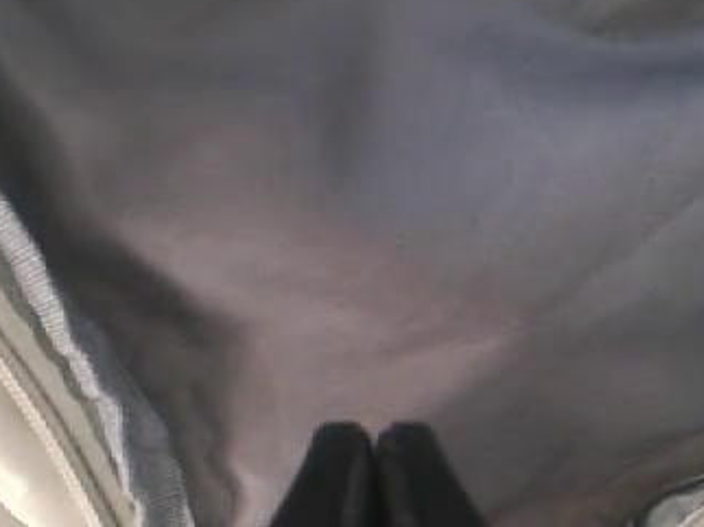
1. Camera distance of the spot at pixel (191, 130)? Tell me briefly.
Somewhere near 192 millimeters.
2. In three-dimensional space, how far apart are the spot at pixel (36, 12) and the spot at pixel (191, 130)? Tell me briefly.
Looks like 33 millimeters.
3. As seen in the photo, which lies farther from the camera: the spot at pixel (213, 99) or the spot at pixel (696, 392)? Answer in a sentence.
I think the spot at pixel (696, 392).
